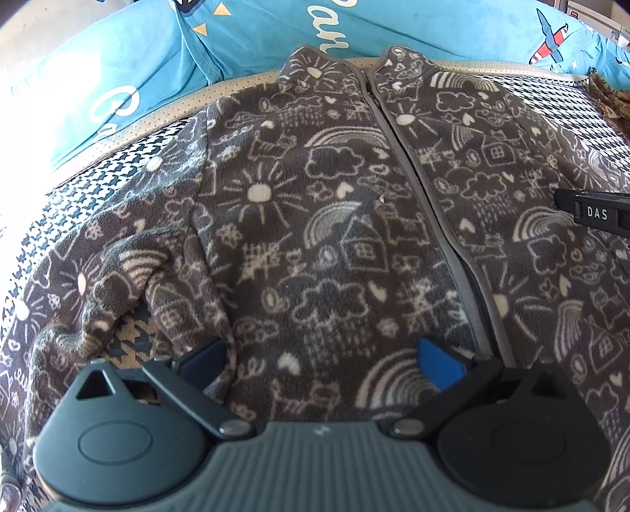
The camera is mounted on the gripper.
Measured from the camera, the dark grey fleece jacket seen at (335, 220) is 7.0 inches away.
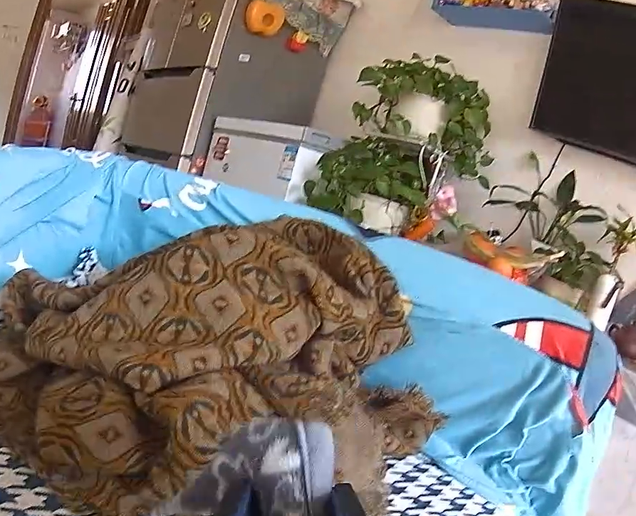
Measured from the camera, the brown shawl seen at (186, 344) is 12.1 inches away.
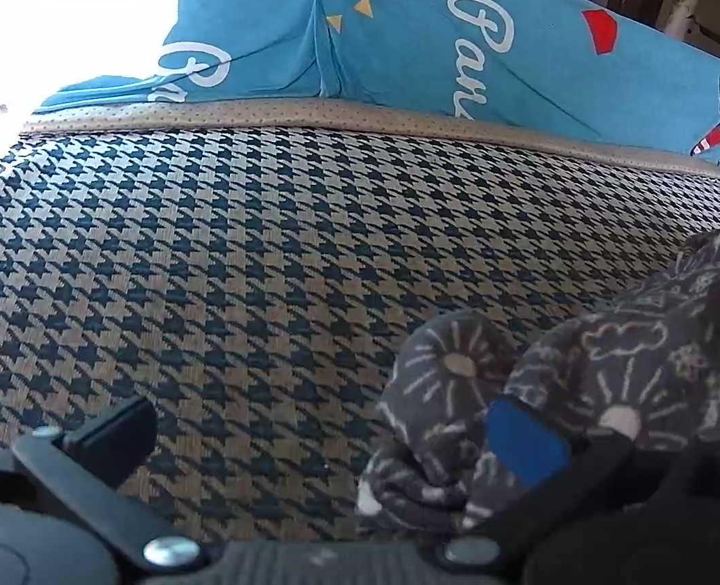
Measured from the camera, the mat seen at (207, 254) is 12.5 inches away.
